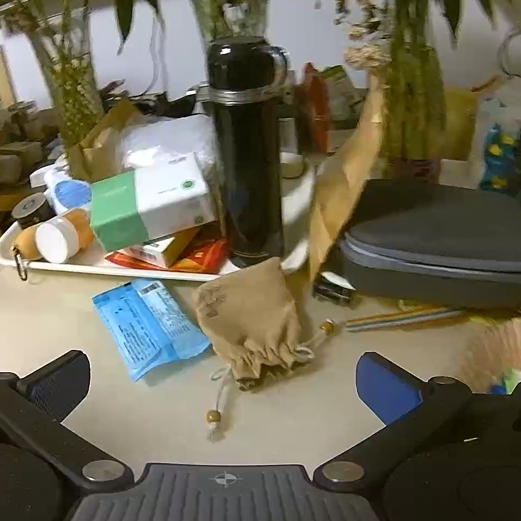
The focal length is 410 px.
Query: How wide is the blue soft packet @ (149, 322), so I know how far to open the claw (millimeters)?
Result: About 74 millimeters.
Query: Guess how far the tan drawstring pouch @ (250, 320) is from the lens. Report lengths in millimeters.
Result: About 391 millimeters.
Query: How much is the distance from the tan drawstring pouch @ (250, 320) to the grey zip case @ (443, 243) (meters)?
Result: About 0.20 meters.
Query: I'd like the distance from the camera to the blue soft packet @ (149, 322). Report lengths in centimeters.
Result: About 39 centimeters.
